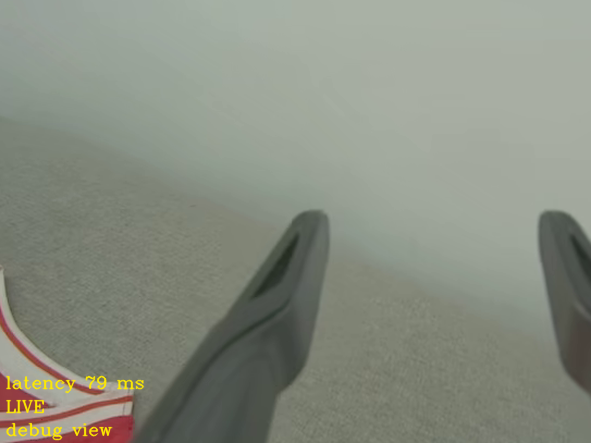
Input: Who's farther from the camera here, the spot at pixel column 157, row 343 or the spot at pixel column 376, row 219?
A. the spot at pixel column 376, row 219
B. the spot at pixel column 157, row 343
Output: A
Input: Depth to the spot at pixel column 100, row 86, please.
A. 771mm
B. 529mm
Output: A
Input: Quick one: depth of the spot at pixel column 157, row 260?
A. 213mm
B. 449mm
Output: B
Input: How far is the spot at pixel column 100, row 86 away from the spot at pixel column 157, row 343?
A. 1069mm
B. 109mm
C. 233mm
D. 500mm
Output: D
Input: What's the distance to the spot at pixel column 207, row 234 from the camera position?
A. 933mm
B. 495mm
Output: B
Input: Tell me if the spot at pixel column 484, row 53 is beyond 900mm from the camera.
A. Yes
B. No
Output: B
